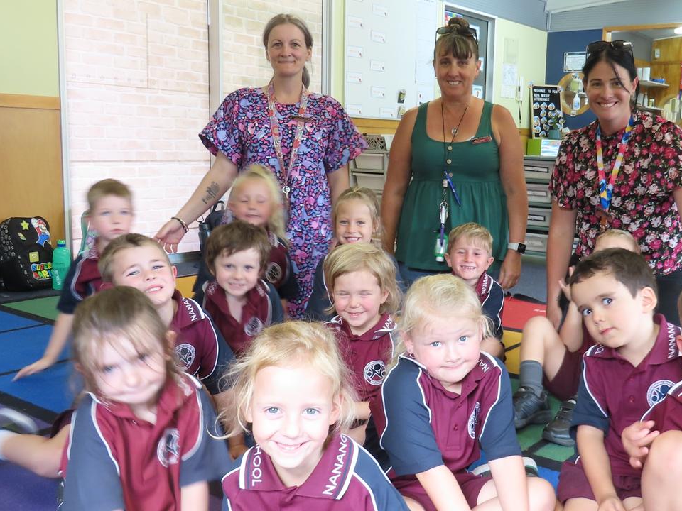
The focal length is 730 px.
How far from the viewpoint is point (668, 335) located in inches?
66.0

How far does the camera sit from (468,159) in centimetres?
264

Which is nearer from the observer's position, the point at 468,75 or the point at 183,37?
the point at 468,75

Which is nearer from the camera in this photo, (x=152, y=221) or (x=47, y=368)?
(x=47, y=368)

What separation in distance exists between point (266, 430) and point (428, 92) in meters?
6.94

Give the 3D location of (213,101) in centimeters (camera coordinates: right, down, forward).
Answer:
(-101, -122, 587)

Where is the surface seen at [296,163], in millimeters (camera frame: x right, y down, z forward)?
(-163, -340, 2718)

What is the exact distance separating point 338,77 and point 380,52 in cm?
62

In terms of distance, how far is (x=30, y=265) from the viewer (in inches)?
185

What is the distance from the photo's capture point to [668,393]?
57.6 inches

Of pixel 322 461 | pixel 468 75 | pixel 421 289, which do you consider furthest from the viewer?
pixel 468 75

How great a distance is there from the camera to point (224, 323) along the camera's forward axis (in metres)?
2.46

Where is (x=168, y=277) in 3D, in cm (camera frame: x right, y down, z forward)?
(-48, 6, 209)

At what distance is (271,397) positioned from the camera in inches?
53.3

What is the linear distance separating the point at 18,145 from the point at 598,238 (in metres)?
3.91

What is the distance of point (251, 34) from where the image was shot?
6078 millimetres

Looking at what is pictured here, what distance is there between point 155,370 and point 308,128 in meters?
1.46

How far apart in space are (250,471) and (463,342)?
1.72 feet

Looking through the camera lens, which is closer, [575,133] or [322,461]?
[322,461]

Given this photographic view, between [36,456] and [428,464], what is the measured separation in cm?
112

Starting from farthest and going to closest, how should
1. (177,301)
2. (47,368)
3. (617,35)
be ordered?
1. (617,35)
2. (47,368)
3. (177,301)

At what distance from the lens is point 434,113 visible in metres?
2.76

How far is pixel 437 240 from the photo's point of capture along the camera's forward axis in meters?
2.70
